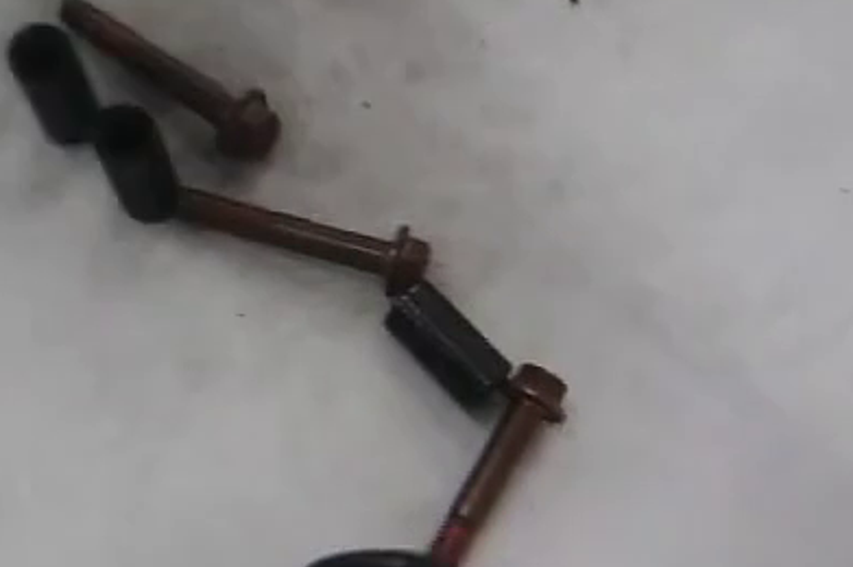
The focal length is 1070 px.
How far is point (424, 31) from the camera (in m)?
0.324
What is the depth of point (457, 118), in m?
0.318
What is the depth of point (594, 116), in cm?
32.0
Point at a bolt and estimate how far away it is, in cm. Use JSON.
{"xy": [245, 125], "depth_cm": 30.4}
